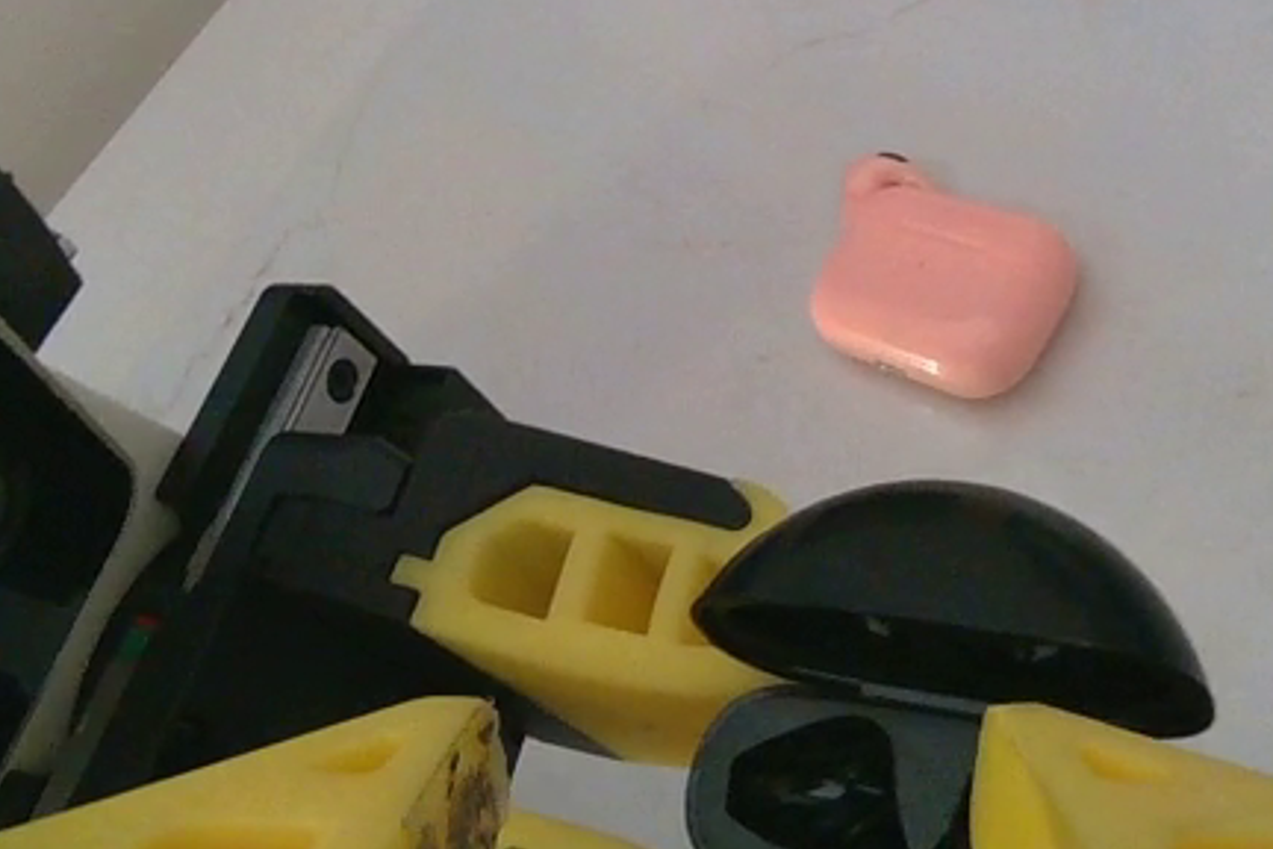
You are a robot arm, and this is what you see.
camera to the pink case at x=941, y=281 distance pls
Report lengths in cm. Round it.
26 centimeters

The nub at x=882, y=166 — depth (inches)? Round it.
12 inches

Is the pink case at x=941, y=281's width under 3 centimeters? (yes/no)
No

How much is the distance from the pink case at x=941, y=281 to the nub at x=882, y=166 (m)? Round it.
0.05 meters

